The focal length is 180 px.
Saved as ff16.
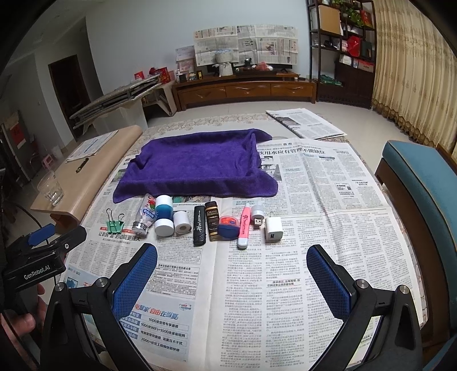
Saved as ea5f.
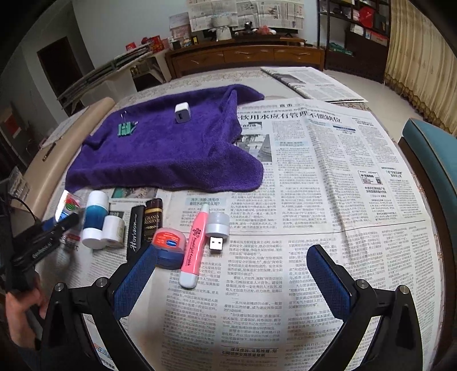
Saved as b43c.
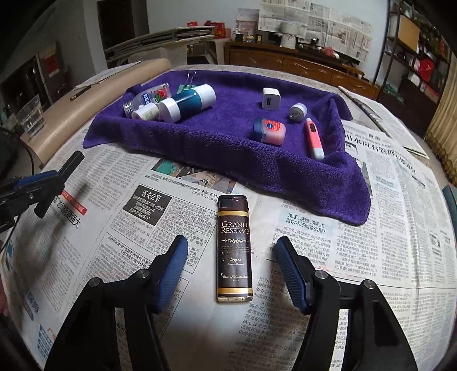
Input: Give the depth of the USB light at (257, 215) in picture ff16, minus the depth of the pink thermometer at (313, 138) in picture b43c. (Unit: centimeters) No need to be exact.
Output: 12 centimetres
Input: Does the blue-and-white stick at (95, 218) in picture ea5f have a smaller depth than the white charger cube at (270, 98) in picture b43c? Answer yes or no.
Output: yes
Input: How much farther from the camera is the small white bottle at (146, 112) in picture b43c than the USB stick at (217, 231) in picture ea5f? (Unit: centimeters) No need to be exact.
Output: 4 centimetres
